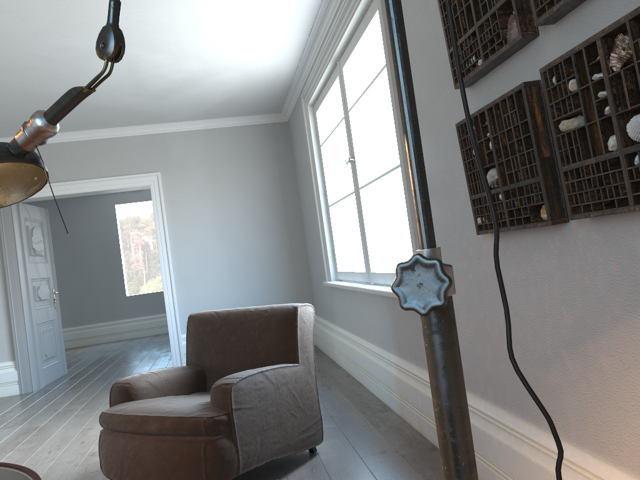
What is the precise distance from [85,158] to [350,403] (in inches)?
165

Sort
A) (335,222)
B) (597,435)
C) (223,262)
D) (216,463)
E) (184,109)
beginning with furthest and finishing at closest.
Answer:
1. (223,262)
2. (184,109)
3. (335,222)
4. (216,463)
5. (597,435)

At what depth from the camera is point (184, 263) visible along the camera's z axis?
20.6 feet

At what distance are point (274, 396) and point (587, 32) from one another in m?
1.96

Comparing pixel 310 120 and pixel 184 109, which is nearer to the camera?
pixel 310 120

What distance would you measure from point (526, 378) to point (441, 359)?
1.58 m

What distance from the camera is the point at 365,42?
149 inches

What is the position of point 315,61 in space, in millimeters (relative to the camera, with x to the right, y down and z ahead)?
(-39, -1465, 4645)

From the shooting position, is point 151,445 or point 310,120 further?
point 310,120

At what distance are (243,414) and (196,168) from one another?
4388mm

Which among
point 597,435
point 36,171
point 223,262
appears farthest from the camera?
point 223,262

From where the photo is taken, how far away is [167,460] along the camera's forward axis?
230 cm

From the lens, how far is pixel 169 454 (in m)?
2.30

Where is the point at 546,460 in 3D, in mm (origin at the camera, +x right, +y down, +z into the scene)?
(738, 731, 1804)

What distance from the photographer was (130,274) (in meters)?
12.3

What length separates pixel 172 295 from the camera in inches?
244

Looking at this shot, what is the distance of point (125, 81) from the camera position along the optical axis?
15.7ft

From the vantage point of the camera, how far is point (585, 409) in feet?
5.28

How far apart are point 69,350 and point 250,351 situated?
25.3 ft

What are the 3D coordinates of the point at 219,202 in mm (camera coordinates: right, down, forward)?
(-1162, -394, 6379)

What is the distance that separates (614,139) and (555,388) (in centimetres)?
86

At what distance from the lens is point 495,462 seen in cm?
216

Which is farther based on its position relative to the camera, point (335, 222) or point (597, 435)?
point (335, 222)
